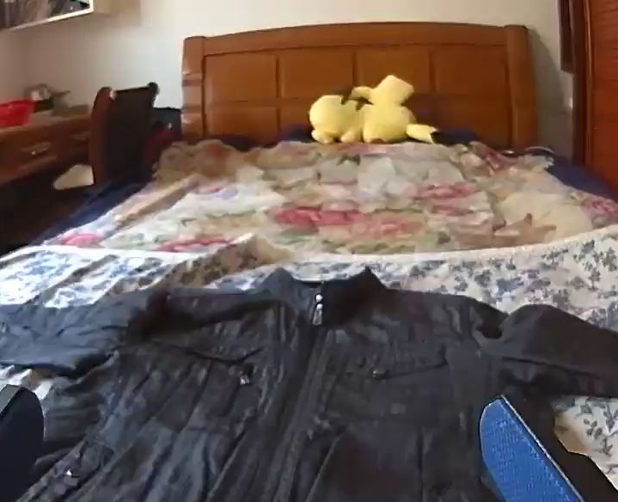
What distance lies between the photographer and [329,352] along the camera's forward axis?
24.74 inches

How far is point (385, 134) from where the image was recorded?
1.849m

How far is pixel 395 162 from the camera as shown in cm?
169.2

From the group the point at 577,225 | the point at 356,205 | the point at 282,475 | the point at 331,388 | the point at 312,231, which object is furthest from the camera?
the point at 356,205

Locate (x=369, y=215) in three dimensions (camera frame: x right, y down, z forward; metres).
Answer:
(0.144, -0.085, 1.261)

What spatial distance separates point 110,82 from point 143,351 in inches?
78.90

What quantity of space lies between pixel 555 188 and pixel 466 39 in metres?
1.024

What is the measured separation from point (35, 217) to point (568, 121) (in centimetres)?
212.5

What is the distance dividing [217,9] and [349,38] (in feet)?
1.940

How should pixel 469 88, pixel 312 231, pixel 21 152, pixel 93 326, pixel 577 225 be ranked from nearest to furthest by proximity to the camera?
1. pixel 93 326
2. pixel 577 225
3. pixel 312 231
4. pixel 21 152
5. pixel 469 88

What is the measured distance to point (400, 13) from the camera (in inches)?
79.05

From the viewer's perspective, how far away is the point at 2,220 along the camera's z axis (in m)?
1.586

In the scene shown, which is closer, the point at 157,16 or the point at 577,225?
the point at 577,225

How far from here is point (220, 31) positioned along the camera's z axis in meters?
2.119

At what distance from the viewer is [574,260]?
824 mm

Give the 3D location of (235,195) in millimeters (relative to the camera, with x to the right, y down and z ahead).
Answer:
(-207, -158, 1492)

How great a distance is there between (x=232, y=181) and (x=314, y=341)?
1.063m

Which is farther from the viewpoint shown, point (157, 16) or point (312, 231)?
point (157, 16)

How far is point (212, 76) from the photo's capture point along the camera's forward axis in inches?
82.75

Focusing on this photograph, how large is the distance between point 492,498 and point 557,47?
211.7 cm

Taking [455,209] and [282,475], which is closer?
[282,475]

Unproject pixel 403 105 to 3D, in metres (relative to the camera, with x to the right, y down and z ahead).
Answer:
(0.376, -0.566, 1.999)

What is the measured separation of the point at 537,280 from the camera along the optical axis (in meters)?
0.781
